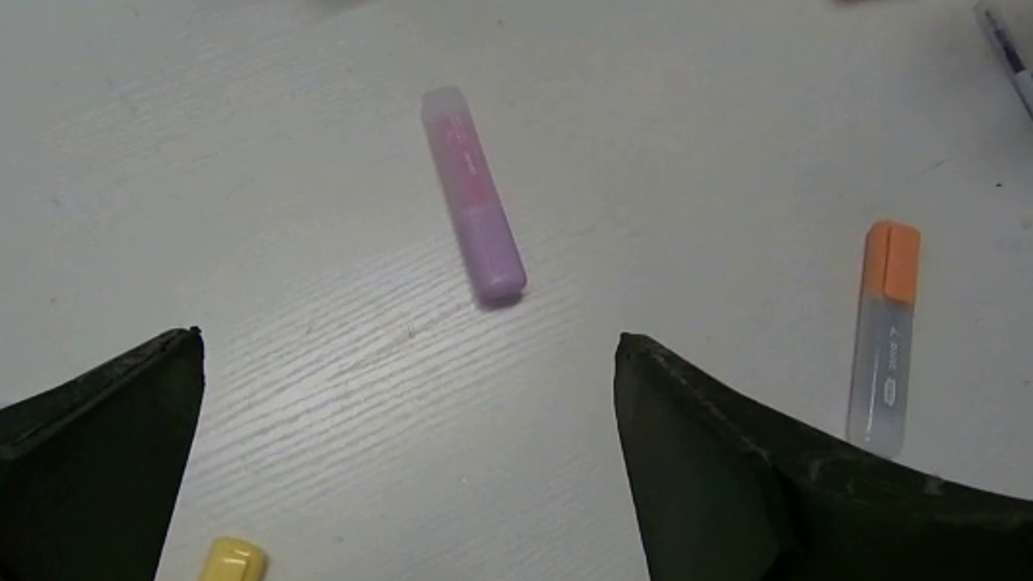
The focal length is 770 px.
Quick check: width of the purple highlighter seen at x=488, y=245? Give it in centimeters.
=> 2.4cm
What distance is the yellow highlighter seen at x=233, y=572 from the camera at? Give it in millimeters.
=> 311mm
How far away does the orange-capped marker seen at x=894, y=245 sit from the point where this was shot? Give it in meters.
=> 0.373m
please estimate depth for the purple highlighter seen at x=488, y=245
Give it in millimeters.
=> 364mm
